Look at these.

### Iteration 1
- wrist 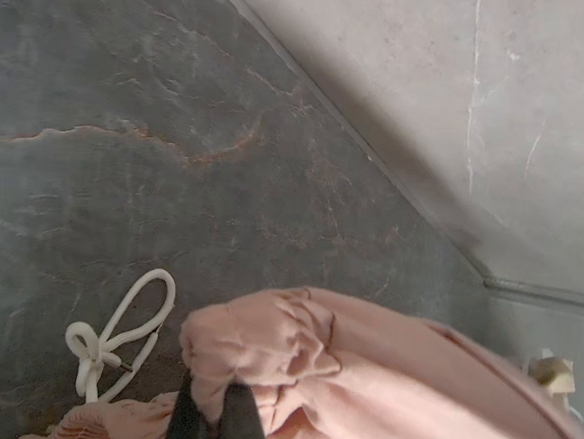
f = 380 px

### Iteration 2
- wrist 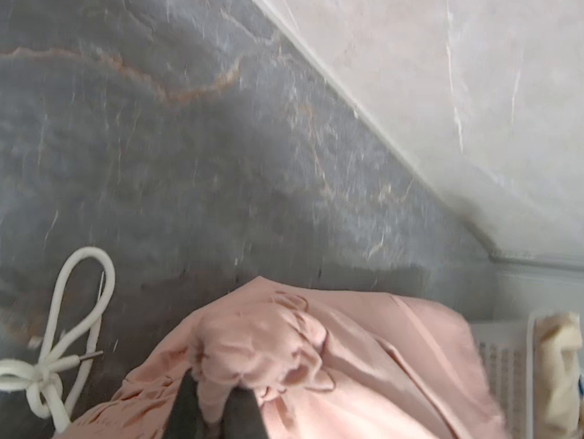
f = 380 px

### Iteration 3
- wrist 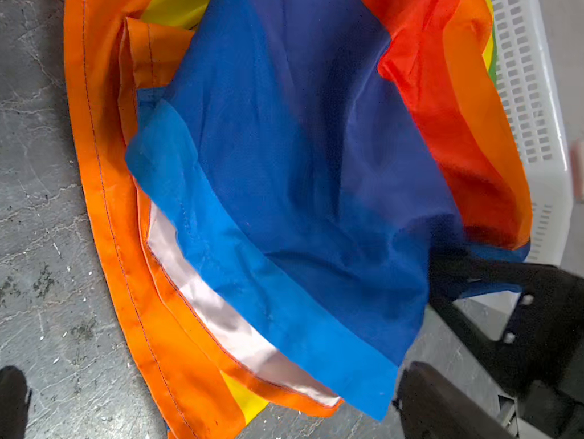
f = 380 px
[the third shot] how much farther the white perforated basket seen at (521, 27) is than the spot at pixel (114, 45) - 28.0 centimeters

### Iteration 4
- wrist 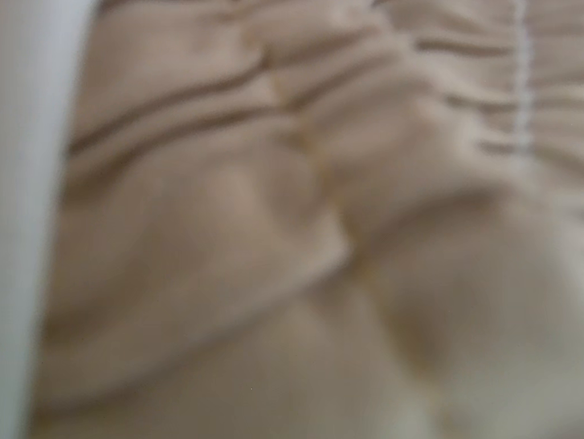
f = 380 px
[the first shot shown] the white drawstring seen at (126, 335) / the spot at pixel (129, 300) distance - 1.9 centimeters

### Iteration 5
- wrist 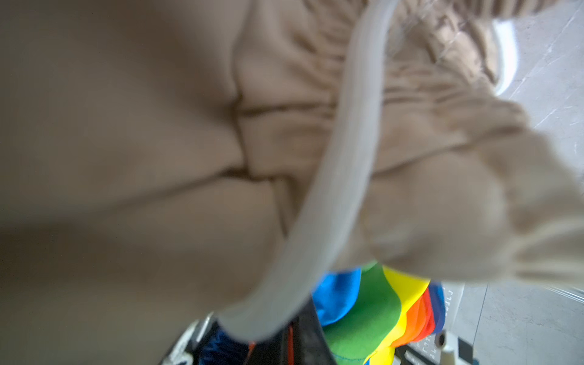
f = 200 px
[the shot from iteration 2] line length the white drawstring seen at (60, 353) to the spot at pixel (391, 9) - 34.1 centimeters
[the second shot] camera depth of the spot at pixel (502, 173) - 56.6 centimeters
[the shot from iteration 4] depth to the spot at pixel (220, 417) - 7.4 centimeters
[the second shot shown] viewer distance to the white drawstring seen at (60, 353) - 19.4 centimeters
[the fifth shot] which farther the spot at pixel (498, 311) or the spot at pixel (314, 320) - The spot at pixel (498, 311)
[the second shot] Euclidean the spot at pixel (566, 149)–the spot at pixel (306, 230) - 32.0 centimeters
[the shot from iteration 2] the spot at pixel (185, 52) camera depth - 25.1 centimeters
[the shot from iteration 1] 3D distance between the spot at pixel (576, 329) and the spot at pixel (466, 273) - 26.3 centimeters
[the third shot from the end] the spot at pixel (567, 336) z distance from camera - 21.2 centimeters
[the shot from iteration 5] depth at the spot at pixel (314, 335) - 6.5 centimeters
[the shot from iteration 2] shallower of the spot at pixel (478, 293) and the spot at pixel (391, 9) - The spot at pixel (391, 9)
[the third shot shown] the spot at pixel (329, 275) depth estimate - 20.4 centimeters
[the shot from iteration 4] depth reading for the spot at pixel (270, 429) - 8.1 centimeters
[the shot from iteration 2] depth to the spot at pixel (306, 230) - 36.8 centimeters
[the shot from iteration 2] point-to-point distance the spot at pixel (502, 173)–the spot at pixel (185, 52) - 46.8 centimeters
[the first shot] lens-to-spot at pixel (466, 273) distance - 75.7 centimeters
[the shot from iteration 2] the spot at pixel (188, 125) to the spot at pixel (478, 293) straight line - 68.9 centimeters
